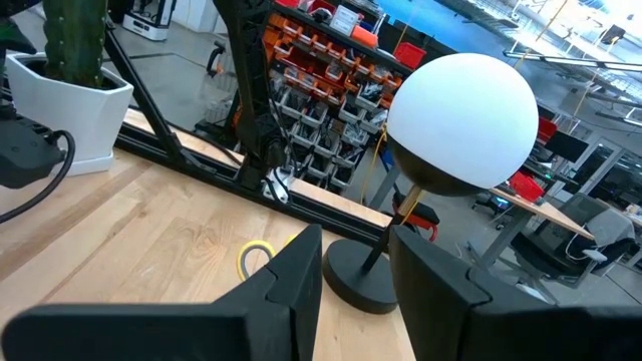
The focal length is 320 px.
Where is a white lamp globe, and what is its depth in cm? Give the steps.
Position in the image: (462, 116)
Opposite edges: (447, 57), (479, 189)
Size in the image = √((479 − 447)² + (189 − 57)²) = 136 px
True size ≈ 17.8 cm
Depth = focal length × true size / size in the image = 320 × 17.8 / 136 = 41.9 cm
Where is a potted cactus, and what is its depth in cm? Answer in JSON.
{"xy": [70, 94], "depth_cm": 42.3}
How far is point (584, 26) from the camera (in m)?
3.897
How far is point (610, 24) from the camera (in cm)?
375.7
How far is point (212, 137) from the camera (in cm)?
263.1
